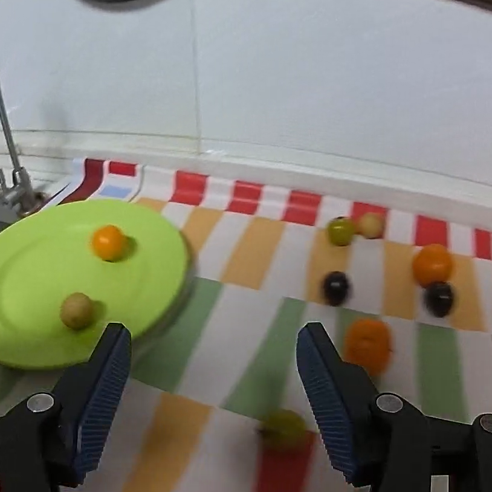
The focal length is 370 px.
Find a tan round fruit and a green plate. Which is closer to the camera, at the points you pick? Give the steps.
Tan round fruit: pixel (77, 309), depth ≈ 26.8 cm
Green plate: pixel (9, 275), depth ≈ 32.8 cm
Depths: 26.8 < 32.8
Closer to the camera: tan round fruit
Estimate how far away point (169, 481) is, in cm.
18.4
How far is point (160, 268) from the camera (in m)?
0.321
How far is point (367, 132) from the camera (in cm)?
36.5
